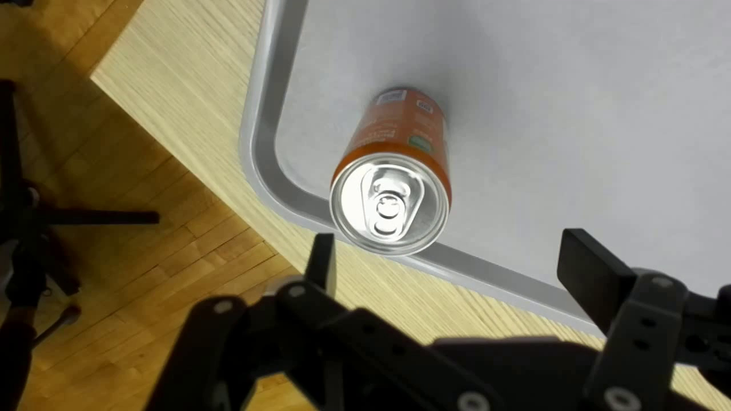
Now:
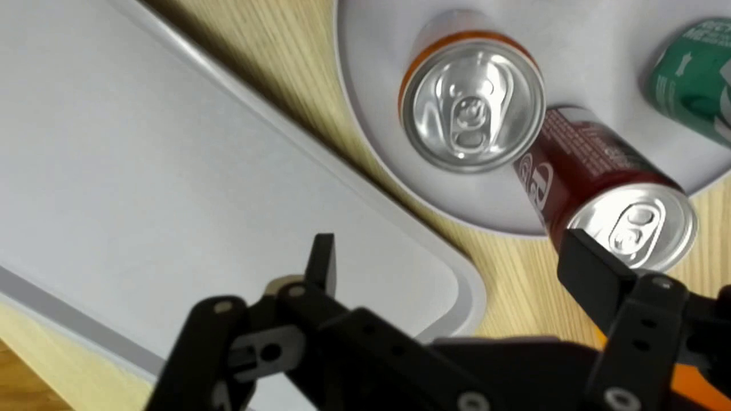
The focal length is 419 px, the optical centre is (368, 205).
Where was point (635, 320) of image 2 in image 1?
on the gripper
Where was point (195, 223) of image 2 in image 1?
[629, 86]
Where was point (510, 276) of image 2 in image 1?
out of view
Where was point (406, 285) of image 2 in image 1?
out of view
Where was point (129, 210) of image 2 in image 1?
[535, 100]
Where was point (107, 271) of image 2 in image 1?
[497, 199]
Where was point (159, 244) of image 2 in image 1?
[572, 137]
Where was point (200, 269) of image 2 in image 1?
[630, 157]
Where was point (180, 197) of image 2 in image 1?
[612, 52]
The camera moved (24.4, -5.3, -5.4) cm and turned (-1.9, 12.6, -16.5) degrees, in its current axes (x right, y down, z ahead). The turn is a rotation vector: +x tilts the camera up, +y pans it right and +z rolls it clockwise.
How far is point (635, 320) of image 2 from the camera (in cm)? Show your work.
Same point in image 1: it moves with the camera, so can't triangulate
Depth: about 9.5 cm
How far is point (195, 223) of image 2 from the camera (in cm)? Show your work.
Same point in image 1: (629, 86)
Lens distortion: small
Corrected for the turn = (629, 86) rotated by (1.9, -12.6, 16.5) degrees = (539, 144)
Shift in x = 539 - 195 = 344 px
Pixels from centre = 539 - 368 = 171 px
Depth = (focal length * move right - pixels from centre * move ahead) / shift = (419 * 24.4 - 171 * (-5.4)) / 344 = (10223.6 - (-923.4)) / 344 = 11147 / 344 = 32.4 cm
